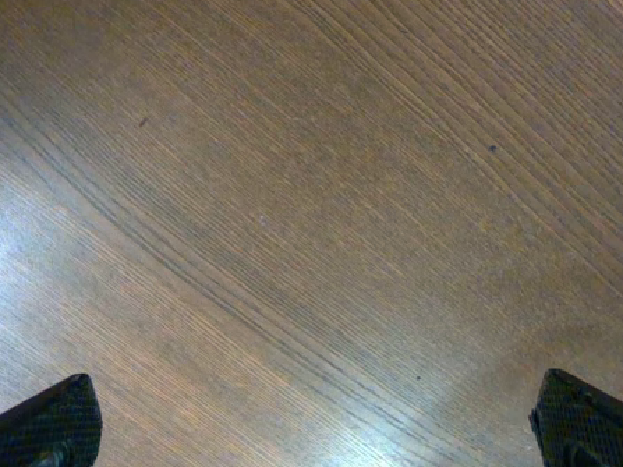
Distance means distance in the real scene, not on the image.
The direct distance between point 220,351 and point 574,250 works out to 0.22m.
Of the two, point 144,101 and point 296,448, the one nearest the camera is point 144,101.
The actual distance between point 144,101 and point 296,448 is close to 0.24m.
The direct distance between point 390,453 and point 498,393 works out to 0.08m.
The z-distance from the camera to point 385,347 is 0.28m.
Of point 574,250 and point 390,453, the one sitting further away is point 390,453.
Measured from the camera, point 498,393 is 0.28m away.
